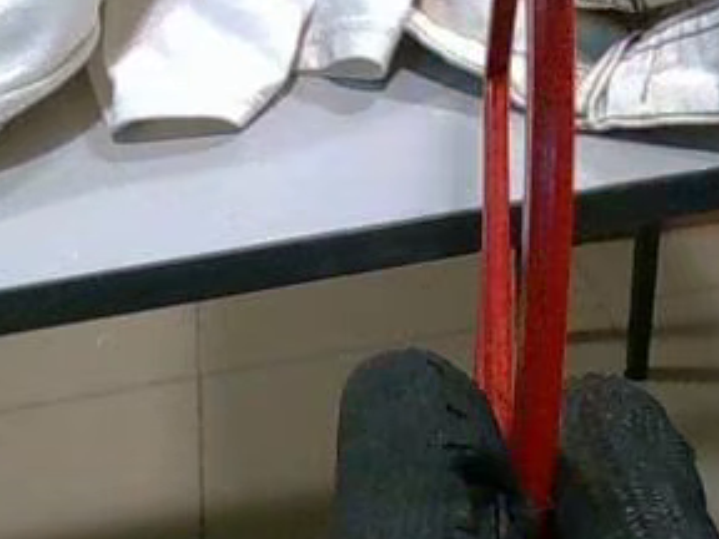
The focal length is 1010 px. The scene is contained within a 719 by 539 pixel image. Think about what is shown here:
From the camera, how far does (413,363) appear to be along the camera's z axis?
81 millimetres

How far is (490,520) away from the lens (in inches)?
2.56

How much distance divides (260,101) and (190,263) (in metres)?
0.083

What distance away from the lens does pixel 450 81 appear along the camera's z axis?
36.2 centimetres

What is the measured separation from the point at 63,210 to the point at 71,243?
1.9cm

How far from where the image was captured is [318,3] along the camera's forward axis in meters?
0.371

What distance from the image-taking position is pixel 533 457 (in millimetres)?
80

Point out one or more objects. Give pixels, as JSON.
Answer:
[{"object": "red bar", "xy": [523, 205]}]

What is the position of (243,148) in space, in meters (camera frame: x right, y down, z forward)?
(-0.038, -0.040, 0.341)

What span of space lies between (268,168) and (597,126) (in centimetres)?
10.6

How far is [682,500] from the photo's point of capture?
71mm

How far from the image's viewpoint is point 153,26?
1.182 feet

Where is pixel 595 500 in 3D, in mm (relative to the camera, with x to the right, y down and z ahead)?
(17, 17, 72)

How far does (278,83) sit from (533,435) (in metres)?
0.293

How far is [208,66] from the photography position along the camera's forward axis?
0.356 metres
